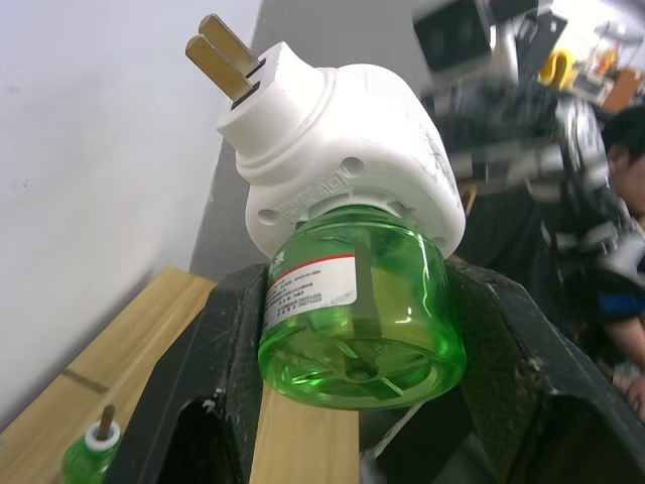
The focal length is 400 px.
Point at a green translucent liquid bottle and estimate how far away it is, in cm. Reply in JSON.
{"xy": [359, 330], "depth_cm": 6.8}
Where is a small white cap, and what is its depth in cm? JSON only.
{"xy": [97, 446], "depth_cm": 26.9}
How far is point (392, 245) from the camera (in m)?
0.08
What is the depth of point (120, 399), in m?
0.36
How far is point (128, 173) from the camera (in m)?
0.38
